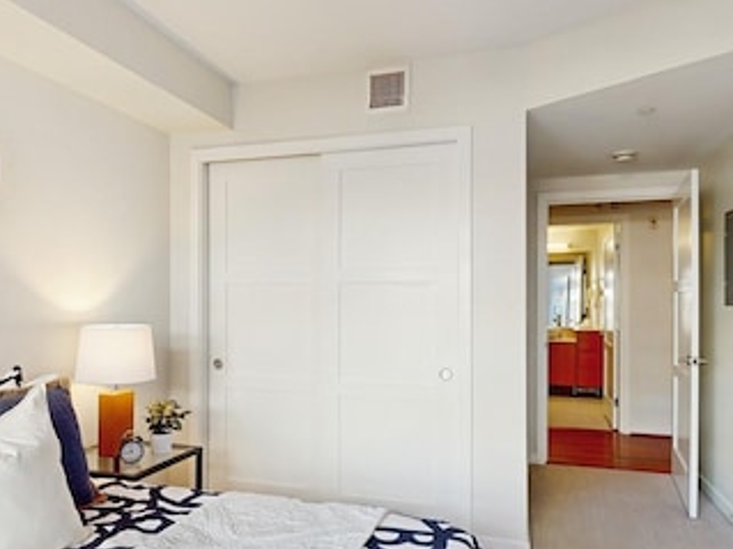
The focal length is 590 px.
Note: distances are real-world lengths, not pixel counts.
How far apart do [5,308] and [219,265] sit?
1314 millimetres

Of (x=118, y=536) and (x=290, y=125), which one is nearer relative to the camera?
(x=118, y=536)

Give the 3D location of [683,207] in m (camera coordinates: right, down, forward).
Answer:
(2.06, -0.43, 3.98)

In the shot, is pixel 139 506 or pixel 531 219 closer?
pixel 139 506

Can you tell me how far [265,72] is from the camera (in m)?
3.23

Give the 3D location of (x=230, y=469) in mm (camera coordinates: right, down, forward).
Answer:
(-808, 1157, 3436)

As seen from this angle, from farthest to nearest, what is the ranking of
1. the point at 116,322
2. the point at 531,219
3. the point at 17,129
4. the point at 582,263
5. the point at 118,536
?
1. the point at 582,263
2. the point at 531,219
3. the point at 116,322
4. the point at 17,129
5. the point at 118,536

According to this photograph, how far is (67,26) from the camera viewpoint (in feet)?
7.20

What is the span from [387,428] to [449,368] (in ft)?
1.58

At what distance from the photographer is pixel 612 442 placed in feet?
18.0

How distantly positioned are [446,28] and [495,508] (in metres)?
2.31

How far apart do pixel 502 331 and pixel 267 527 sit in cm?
164

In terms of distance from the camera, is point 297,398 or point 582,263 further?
point 582,263

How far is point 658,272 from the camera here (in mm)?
5804

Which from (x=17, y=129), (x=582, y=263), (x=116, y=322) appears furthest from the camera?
(x=582, y=263)

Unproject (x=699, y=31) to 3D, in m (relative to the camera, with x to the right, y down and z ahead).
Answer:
(1.27, -0.93, 2.38)

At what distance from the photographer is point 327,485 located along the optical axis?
3267mm

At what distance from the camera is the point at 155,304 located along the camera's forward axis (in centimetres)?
336

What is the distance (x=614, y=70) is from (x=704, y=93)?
460 mm

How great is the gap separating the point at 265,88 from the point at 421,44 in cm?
94

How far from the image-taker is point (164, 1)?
2.48 meters

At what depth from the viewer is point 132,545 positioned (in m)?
1.59

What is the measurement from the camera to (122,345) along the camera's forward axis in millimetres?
2565
